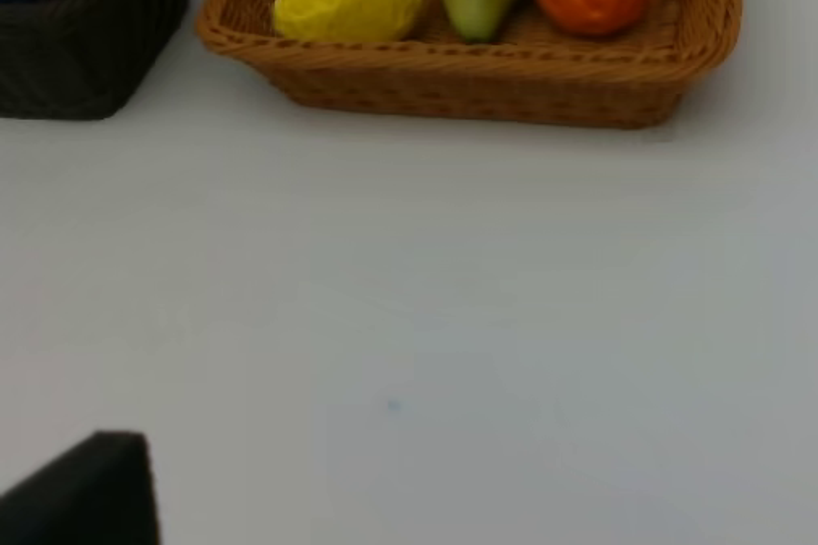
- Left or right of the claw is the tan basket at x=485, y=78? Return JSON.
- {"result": "left"}
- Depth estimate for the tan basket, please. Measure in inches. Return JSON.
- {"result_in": 20.8}
